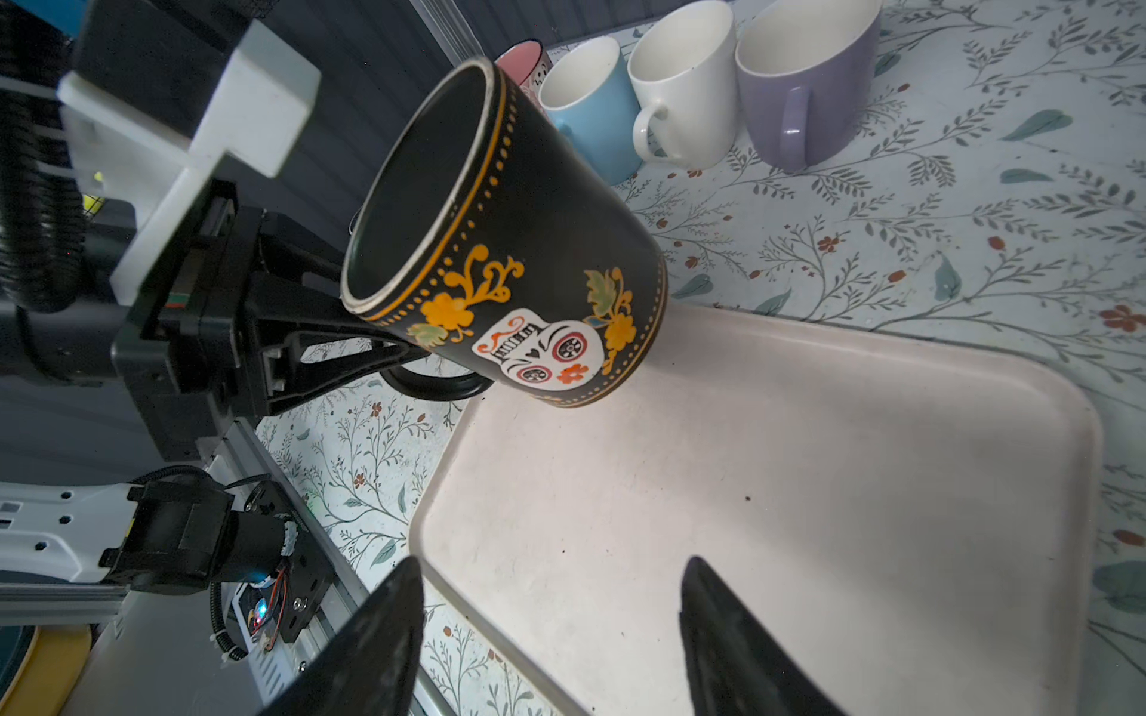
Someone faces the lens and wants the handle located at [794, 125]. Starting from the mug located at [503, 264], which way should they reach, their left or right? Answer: Left.
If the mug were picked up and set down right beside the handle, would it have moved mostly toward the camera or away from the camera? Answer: Away from the camera.
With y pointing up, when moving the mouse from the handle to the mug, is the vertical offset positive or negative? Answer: Negative.
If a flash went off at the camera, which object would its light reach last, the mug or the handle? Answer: The handle.
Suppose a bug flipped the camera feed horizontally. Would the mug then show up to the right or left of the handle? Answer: Right.
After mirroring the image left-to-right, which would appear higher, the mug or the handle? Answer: The handle.
